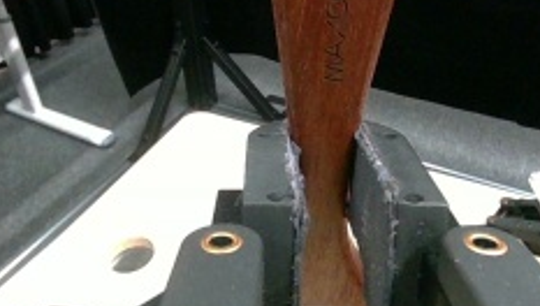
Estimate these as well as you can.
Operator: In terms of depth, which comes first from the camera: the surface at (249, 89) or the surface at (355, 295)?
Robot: The surface at (355, 295) is in front.
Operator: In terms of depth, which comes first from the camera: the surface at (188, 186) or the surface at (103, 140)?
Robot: The surface at (188, 186) is in front.
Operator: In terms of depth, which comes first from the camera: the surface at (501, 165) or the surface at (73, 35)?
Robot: The surface at (501, 165) is in front.
